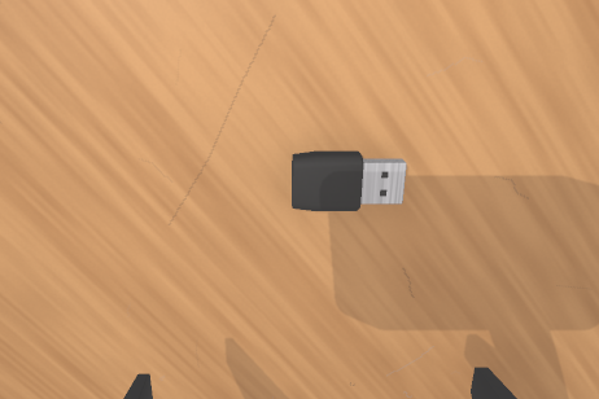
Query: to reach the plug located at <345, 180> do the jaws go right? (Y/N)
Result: Y
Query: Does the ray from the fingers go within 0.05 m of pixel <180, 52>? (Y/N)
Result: N
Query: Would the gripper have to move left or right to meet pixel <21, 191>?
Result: left
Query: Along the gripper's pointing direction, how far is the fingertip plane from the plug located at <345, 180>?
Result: 3.2 cm
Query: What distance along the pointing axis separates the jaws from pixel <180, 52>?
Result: 4.1 cm
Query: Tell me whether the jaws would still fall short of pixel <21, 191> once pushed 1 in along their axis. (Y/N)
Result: Y
